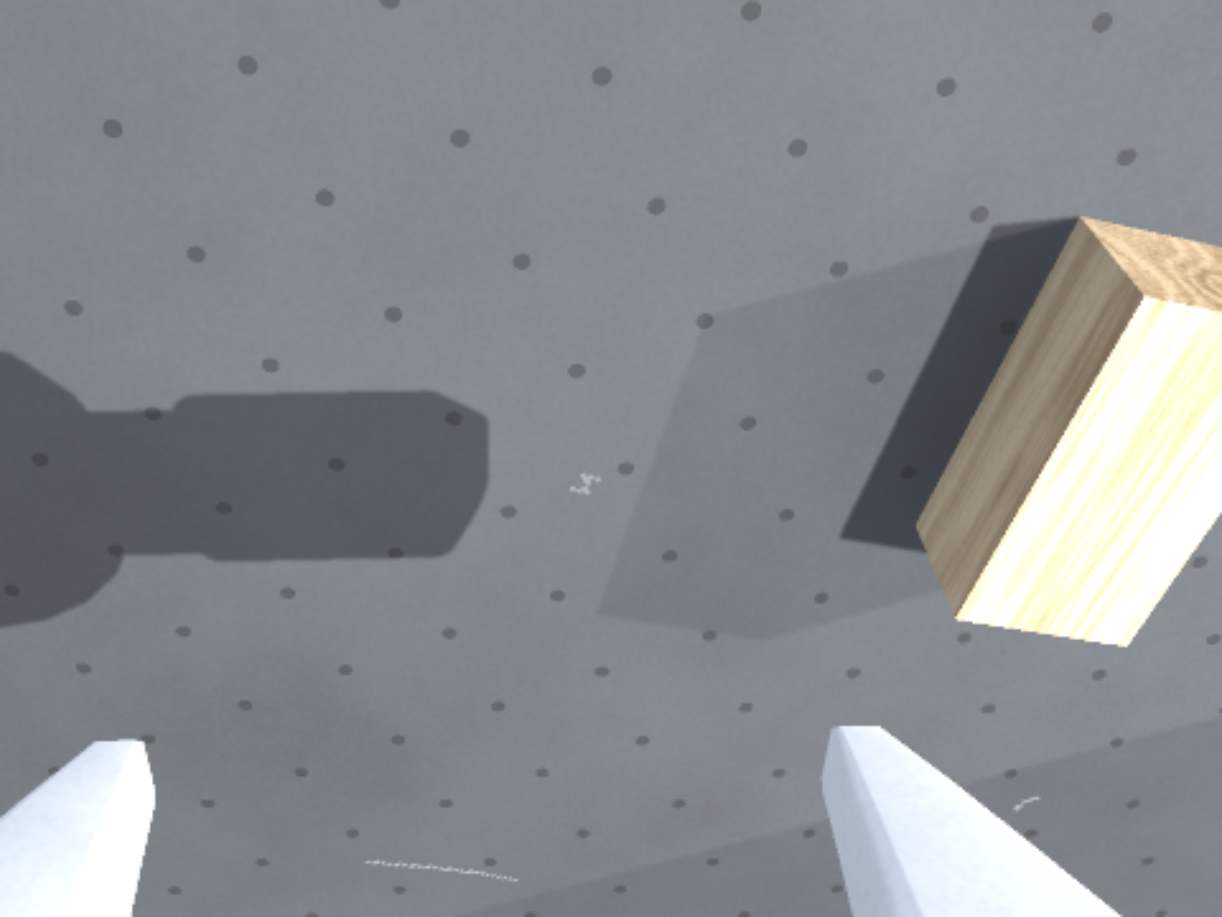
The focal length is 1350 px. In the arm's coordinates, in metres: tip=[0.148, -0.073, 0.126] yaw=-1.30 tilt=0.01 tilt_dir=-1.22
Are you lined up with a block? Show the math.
Block: pixel (1116, 431)
Spot straight below the gripper: (481, 411)
Offset right in the picture: about 0.069 m
Offset up in the picture: about 0.008 m
Picture right, in the arm's axes = (cos(yaw), sin(yaw)) = (cos(-1.30), sin(-1.30)) = (0.267, -0.964)
Picture up, in the arm's axes = (-sin(yaw), cos(yaw)) = (0.964, 0.267)
Move = offset right * picture right + offset up * picture up = 0.069 * (0.267, -0.964) + 0.008 * (0.964, 0.267) = (0.026, -0.064) m
New position = tip + move = (0.148, -0.073) + (0.026, -0.064) = (0.174, -0.137) m
Length of the move = sqrt(0.026^2 + (-0.064)^2) = 0.069 m
Lined up (within 0.02 m)? 0.069 >= 0.02, so no
